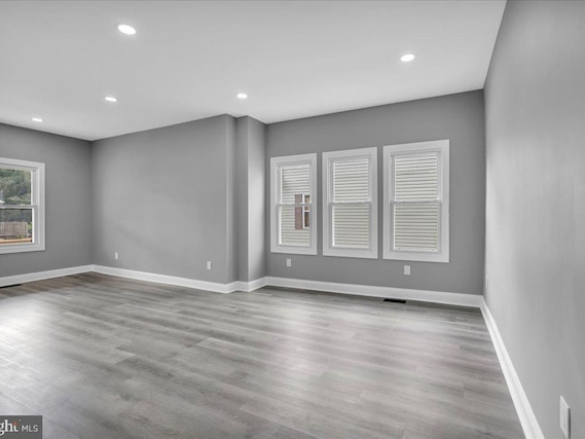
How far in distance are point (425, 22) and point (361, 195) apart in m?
2.47

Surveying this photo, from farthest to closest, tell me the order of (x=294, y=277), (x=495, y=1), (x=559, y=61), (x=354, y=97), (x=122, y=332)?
1. (x=294, y=277)
2. (x=354, y=97)
3. (x=122, y=332)
4. (x=495, y=1)
5. (x=559, y=61)

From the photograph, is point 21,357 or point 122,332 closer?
point 21,357

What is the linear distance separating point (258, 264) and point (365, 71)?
3248mm

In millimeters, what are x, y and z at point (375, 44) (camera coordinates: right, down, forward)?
(756, -1582, 2886)

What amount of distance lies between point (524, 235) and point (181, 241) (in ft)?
15.8

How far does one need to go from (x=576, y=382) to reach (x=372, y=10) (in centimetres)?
255

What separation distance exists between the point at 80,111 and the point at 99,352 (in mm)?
3736

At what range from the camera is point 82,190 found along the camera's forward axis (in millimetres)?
6648

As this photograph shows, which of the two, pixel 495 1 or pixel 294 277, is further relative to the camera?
pixel 294 277

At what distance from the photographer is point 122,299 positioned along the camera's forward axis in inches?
180

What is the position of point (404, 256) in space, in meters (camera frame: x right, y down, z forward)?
(1.54, 0.51, 4.37)

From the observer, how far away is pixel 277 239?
530cm

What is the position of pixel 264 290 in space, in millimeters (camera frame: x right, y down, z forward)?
(-430, 1110, 5032)

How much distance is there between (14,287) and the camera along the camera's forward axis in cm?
536

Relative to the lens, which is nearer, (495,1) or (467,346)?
(495,1)

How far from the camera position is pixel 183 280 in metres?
5.41

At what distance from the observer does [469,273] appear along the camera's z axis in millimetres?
4012

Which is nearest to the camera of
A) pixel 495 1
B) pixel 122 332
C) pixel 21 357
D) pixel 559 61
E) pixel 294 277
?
pixel 559 61

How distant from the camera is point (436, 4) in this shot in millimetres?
2340

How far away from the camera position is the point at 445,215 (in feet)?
13.5

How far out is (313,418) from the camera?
6.11 ft

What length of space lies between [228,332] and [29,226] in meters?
4.94
